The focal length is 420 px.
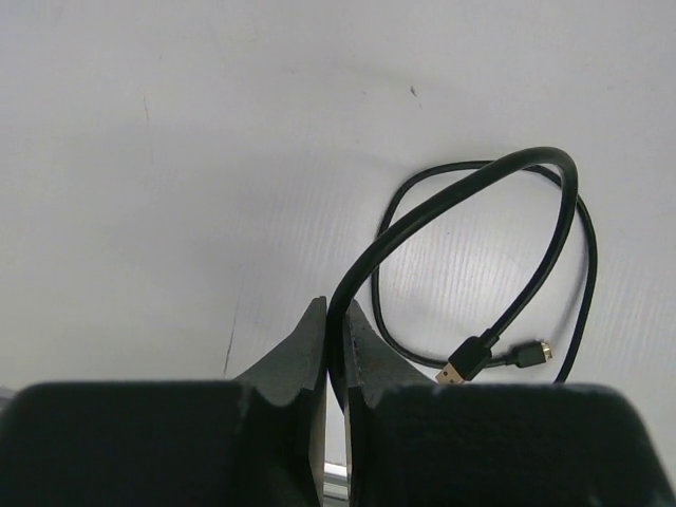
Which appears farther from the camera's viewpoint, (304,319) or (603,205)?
(603,205)

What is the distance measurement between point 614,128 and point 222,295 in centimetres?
29.4

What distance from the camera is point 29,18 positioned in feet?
0.919

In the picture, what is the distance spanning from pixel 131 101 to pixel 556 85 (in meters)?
0.291

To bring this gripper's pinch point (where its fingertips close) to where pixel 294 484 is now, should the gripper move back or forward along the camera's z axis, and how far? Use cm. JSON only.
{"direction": "back", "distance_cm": 8.6}

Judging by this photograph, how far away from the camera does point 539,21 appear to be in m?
0.277

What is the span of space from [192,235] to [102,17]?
16.0cm

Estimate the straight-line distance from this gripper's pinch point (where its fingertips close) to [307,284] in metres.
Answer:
0.142

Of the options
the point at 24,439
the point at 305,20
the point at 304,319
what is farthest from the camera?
the point at 305,20

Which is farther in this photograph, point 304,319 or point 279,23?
point 279,23

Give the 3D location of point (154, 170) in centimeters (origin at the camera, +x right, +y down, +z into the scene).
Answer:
(-12.9, -6.2, 28.6)

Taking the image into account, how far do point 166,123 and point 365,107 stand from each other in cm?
13.8

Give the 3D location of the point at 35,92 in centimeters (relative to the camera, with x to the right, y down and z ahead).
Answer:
(-21.1, -11.6, 28.3)

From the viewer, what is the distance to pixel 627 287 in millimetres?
288

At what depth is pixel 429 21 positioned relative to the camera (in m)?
0.278

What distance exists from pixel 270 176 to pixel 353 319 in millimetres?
189

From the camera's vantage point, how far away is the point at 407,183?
28.3 centimetres

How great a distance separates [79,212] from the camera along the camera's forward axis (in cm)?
28.8

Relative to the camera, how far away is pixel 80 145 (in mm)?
285

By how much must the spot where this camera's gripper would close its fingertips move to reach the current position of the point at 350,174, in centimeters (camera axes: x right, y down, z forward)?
(0.8, -7.6, 13.5)

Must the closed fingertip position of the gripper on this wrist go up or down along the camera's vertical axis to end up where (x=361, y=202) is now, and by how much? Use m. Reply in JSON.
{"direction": "up", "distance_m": 0.057}

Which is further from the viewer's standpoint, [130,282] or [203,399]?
[130,282]

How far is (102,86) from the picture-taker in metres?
0.282

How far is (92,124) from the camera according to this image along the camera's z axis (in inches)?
11.18

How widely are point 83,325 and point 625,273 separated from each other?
0.386m

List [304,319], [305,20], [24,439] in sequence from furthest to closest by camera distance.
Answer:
1. [305,20]
2. [304,319]
3. [24,439]

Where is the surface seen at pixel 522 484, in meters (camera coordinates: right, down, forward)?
(0.013, 0.016, 0.029)
